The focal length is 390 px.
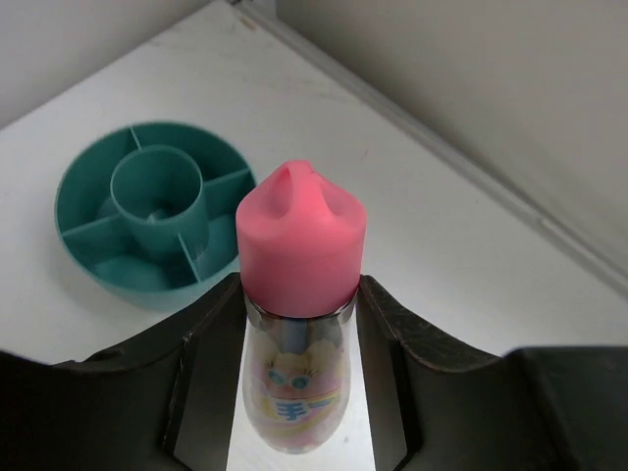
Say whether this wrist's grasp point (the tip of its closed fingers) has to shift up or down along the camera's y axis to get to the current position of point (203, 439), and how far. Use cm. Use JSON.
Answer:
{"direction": "down", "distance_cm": 3.1}

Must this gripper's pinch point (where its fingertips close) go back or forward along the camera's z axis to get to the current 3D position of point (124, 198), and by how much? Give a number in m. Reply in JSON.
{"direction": "forward", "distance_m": 0.130}

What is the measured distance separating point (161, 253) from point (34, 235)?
5.69 inches

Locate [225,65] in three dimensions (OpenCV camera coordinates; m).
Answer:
(-0.114, -0.219, 0.477)

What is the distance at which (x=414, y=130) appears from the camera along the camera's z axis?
1.651 feet

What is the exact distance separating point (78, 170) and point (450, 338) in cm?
30.6

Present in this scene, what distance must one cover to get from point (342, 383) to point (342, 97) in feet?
1.36

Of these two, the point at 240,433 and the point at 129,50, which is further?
the point at 129,50

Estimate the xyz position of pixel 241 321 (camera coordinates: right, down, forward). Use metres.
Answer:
(-0.026, 0.028, 0.134)

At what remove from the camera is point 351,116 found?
487 mm

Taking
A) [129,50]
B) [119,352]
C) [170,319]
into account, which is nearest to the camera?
[119,352]

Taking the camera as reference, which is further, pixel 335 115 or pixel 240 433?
pixel 335 115

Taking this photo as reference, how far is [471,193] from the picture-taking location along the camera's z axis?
0.48 meters

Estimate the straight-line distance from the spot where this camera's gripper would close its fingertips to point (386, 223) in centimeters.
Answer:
30.1

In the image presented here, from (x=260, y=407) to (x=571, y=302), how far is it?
432 millimetres

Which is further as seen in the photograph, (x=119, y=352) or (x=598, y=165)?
(x=598, y=165)

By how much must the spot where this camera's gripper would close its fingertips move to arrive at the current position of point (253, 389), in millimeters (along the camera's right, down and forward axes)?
(-20, 45, 9)

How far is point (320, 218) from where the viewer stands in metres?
0.11

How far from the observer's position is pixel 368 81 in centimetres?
57.3

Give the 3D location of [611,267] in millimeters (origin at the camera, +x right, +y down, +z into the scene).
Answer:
(374, 33, 481)

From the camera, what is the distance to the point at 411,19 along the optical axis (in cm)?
44.9

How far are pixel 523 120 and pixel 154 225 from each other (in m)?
0.41

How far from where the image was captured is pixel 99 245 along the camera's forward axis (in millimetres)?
297

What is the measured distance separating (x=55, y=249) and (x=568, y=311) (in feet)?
1.79

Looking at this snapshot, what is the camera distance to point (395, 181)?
46.2 cm

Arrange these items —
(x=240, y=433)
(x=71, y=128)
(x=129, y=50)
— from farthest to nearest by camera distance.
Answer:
(x=129, y=50) > (x=71, y=128) > (x=240, y=433)

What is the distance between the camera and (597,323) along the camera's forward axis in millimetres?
443
